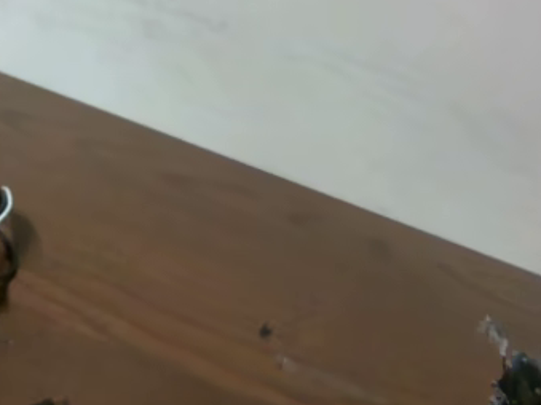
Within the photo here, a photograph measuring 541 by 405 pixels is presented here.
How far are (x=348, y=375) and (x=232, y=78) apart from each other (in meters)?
0.363

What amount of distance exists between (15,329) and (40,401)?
0.056 meters

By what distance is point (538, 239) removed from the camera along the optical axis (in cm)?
62.4

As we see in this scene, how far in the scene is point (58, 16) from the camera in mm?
598

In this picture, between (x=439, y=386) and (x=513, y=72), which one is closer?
(x=439, y=386)

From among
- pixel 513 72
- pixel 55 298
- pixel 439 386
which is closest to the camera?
pixel 55 298

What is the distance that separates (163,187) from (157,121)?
145 millimetres

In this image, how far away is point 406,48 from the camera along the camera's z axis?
1.843 ft

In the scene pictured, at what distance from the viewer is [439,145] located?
0.597 m

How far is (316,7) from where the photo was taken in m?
0.558

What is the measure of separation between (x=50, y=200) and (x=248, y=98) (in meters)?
0.265

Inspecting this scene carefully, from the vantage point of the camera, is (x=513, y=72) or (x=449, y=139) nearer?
(x=513, y=72)

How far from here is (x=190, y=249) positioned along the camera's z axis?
1.448 feet

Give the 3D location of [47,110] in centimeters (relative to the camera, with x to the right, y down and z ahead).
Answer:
(-25.9, -10.6, 58.3)

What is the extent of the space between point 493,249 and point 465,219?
0.173ft

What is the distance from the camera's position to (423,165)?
608 mm

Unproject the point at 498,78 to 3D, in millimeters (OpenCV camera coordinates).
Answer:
(235, -128, 562)

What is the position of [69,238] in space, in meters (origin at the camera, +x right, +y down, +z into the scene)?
(-0.160, 0.028, 0.398)

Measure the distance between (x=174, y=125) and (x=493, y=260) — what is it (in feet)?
1.363

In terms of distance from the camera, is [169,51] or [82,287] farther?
[169,51]

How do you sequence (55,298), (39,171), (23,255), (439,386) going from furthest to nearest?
(39,171), (439,386), (23,255), (55,298)

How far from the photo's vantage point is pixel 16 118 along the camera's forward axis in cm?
54.3

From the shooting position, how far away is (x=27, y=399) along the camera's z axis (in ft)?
0.872
